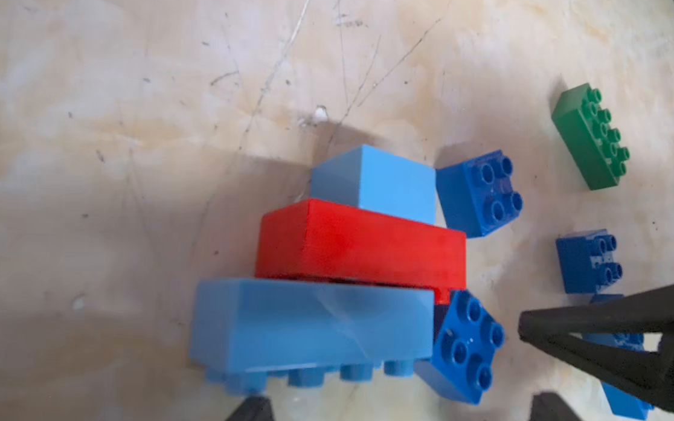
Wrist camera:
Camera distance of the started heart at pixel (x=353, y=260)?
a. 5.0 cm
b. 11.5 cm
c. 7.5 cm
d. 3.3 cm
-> b
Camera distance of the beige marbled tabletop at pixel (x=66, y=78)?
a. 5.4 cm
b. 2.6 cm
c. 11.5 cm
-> c
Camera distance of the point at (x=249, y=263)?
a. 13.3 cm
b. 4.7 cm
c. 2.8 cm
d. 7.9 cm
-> a
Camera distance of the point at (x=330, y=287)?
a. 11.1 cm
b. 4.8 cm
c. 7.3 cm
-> a
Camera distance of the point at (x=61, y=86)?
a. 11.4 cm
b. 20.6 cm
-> a
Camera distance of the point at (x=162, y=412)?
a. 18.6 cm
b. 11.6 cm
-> b
